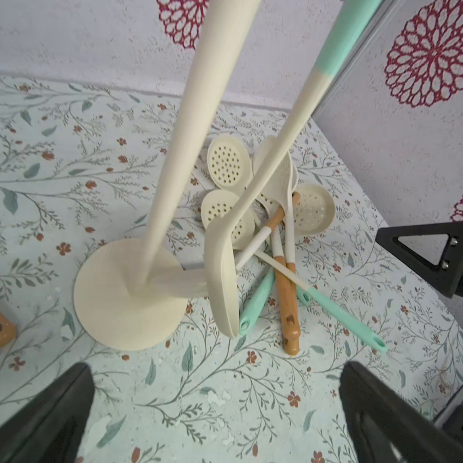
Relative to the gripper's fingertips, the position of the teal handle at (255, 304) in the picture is higher.
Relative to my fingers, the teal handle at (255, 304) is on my right.
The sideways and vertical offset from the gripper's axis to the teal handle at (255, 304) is 4.5 centimeters right and 16.7 centimeters down.
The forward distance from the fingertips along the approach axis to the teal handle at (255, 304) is 22.0 centimeters.
